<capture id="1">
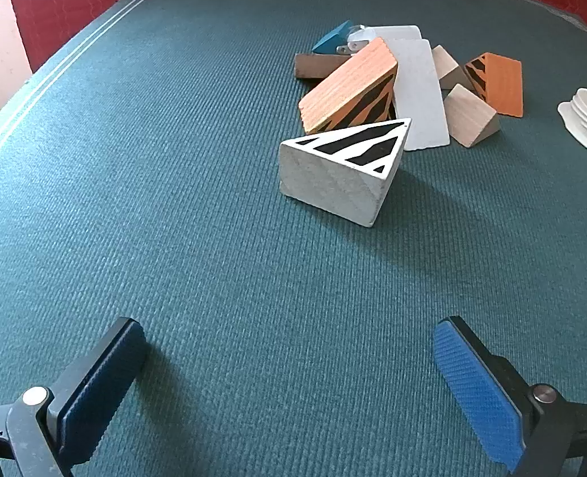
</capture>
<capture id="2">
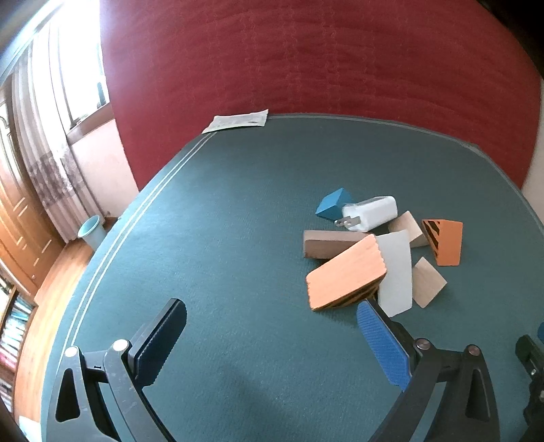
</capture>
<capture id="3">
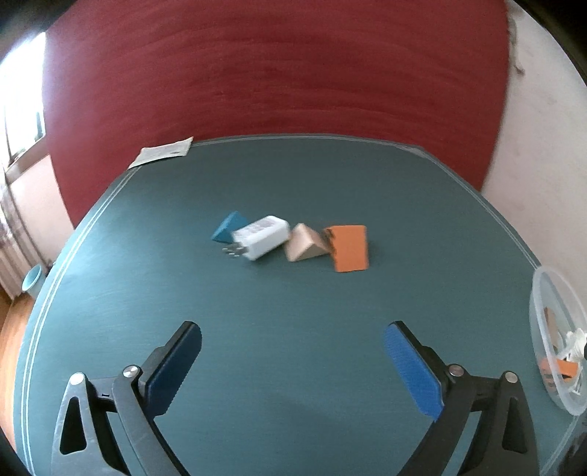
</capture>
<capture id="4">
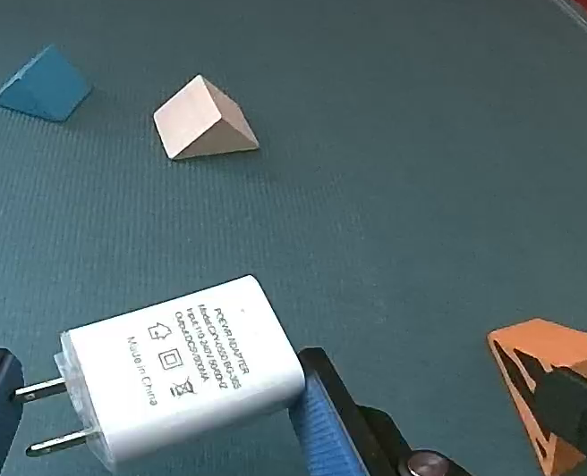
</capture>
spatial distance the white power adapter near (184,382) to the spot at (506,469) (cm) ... 13.2
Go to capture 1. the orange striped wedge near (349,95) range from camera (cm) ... 16.3
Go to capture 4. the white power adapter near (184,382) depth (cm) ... 10.5
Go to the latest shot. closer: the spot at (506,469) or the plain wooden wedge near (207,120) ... spot at (506,469)
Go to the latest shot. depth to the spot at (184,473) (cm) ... 15.1
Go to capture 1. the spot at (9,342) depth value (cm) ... 11.4
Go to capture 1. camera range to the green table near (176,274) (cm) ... 13.5
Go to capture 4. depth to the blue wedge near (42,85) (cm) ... 23.7
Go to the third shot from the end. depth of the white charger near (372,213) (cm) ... 16.4
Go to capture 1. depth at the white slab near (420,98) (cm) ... 16.9
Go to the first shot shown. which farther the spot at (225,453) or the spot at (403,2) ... spot at (403,2)
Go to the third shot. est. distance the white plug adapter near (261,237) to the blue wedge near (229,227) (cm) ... 4.4
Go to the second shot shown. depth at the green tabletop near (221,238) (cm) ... 20.0
